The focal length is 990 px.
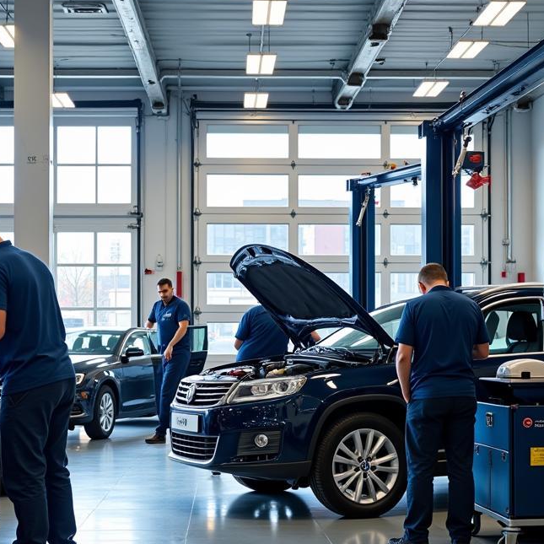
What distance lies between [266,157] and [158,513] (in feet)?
45.1

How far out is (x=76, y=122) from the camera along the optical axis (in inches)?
806

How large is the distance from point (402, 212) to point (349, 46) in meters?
4.15

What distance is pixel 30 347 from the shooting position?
4.92 meters

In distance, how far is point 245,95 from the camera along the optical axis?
1846cm

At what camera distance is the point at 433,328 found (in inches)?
229

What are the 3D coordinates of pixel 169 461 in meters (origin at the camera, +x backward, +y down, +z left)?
(-9.99, 1.91, 1.04)

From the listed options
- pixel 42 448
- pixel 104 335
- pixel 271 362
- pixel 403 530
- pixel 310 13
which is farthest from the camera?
pixel 310 13

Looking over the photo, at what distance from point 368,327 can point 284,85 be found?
1403 centimetres

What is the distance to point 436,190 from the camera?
9.92 m

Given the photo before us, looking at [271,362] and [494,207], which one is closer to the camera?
[271,362]

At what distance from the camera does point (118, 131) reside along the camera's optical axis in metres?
20.5

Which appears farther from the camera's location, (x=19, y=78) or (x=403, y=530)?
(x=19, y=78)

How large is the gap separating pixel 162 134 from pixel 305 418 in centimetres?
1438

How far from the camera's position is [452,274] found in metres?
9.83

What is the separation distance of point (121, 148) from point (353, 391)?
1442 cm

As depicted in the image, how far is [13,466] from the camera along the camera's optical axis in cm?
487

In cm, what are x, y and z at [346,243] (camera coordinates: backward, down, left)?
(-2042, -59, -152)

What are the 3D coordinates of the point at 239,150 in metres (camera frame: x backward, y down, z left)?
(-20.37, -2.48, 0.67)

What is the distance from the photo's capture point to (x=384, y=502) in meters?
6.96

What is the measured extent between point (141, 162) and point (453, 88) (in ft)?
22.0

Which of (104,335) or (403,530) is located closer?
(403,530)

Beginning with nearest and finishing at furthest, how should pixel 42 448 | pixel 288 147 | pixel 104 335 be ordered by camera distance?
pixel 42 448 < pixel 104 335 < pixel 288 147
